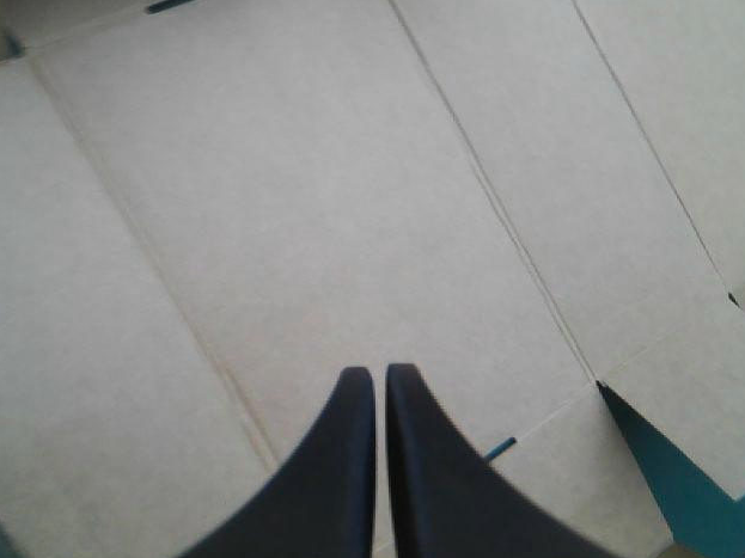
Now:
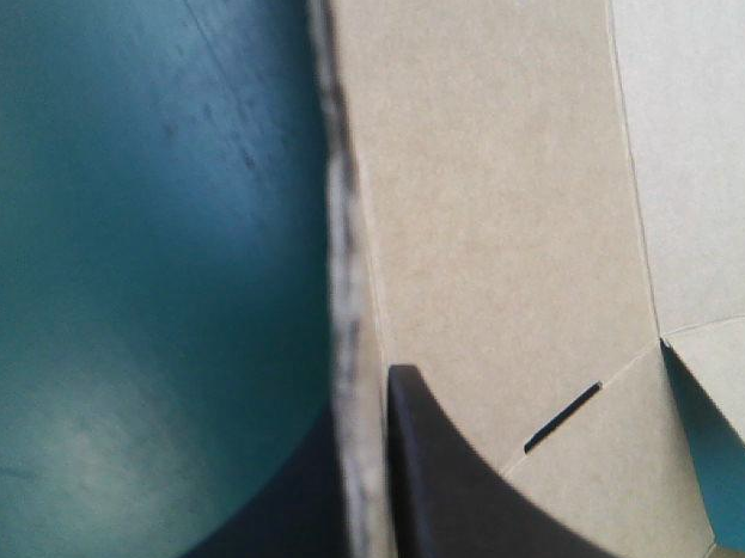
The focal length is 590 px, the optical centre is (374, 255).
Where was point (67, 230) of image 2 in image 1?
out of view
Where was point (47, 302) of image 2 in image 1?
out of view
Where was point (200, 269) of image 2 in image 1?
out of view
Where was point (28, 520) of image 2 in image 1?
out of view
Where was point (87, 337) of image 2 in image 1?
out of view
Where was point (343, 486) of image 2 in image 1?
on the gripper
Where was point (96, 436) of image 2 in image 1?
out of view
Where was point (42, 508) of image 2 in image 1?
out of view
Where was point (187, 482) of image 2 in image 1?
out of view
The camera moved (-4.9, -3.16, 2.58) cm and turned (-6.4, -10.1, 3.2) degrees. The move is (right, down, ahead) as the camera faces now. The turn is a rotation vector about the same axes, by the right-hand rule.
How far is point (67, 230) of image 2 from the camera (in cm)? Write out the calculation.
In image 1: out of view, so can't triangulate
Depth ≈ 25.7 cm
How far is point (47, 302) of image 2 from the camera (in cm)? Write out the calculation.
In image 1: out of view, so can't triangulate
Depth ≈ 25.8 cm
